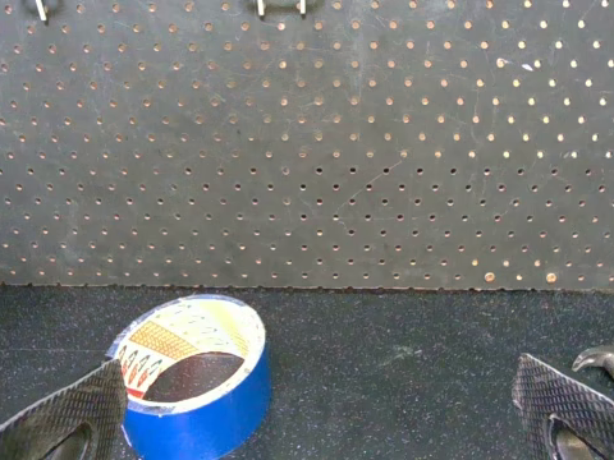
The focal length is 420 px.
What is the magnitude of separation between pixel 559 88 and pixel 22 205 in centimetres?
42.7

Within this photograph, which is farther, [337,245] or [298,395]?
[337,245]

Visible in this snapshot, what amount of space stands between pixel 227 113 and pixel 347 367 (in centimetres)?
20.3

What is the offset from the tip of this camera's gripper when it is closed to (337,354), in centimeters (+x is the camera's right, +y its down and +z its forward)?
(1.8, 5.7, 19.8)

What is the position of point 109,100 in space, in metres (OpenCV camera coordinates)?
(-0.147, -0.097, 0.318)

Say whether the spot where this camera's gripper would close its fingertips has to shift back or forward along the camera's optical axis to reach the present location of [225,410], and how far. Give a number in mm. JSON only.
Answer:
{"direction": "forward", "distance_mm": 123}

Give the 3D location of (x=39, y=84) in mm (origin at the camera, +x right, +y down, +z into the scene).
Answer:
(-199, -108, 317)

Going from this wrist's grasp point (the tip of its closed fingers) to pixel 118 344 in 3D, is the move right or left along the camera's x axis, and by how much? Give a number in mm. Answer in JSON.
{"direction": "left", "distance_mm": 111}

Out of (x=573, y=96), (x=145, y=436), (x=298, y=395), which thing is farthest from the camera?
(x=573, y=96)

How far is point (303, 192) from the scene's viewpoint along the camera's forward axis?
1.086 feet

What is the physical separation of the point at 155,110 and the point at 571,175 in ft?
1.04

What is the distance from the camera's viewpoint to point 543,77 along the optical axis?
288 mm

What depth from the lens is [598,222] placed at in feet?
1.06

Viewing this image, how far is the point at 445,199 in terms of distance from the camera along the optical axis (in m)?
0.32

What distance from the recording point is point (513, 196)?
12.57 inches

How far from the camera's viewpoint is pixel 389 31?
28.5 centimetres

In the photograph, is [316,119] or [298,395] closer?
[298,395]

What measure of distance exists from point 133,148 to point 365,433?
26.3cm

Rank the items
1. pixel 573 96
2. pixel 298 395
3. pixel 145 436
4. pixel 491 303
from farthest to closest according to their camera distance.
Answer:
pixel 491 303 > pixel 573 96 > pixel 298 395 > pixel 145 436

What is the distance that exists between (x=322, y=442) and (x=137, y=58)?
287 millimetres

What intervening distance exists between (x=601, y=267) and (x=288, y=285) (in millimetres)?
260

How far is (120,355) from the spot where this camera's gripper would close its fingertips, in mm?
185

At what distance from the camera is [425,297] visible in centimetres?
34.7

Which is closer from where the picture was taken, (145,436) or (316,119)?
(145,436)

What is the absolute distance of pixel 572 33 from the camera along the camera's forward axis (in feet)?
0.91

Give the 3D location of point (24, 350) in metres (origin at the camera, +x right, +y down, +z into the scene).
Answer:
(-0.208, 0.089, 0.312)

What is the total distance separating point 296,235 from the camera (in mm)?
345
